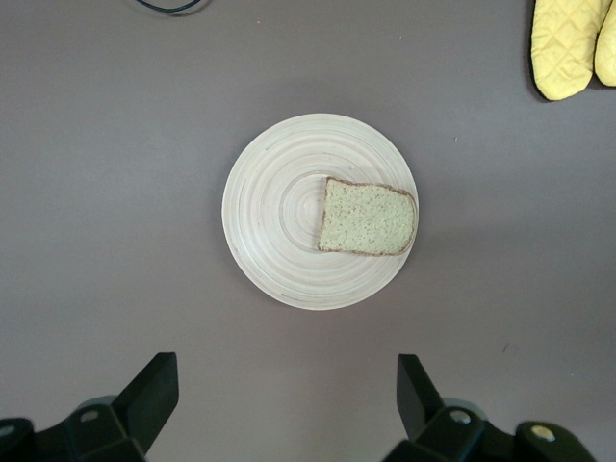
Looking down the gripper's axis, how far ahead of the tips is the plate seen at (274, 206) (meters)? 0.429
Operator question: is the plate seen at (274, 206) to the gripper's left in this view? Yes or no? Yes
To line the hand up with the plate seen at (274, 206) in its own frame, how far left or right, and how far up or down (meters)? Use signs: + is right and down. [-0.047, -0.070]
